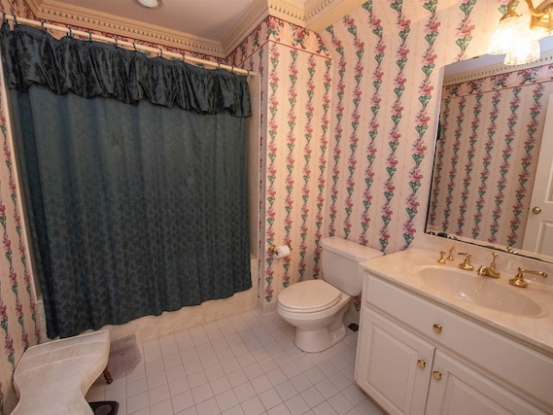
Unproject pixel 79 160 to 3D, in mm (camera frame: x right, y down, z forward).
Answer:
(-1193, -281, 1459)

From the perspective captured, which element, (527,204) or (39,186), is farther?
(39,186)

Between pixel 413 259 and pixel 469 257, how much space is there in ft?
0.85

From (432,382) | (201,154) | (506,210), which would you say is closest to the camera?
(432,382)

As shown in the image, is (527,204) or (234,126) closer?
(527,204)

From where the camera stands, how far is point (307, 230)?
2.25 m

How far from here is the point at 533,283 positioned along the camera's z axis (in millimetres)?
1158

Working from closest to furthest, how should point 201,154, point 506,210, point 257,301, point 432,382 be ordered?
point 432,382 → point 506,210 → point 201,154 → point 257,301

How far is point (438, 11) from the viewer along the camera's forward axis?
4.56ft

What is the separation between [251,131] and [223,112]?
29 centimetres

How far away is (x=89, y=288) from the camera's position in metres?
1.56

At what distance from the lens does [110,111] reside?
1.52 meters

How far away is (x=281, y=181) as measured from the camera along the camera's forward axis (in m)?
2.02

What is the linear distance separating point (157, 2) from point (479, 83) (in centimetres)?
202

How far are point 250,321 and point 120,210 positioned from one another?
1331 mm

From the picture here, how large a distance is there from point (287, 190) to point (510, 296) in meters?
1.43

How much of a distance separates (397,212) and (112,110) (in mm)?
1962

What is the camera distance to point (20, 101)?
1334 mm

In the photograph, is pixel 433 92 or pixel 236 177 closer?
pixel 433 92

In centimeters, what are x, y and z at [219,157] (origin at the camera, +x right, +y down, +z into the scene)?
(-45, -38, 191)

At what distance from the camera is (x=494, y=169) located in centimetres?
129

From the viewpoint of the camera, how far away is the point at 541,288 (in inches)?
44.1

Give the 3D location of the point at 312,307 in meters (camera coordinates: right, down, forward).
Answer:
(0.23, 0.65, 1.62)
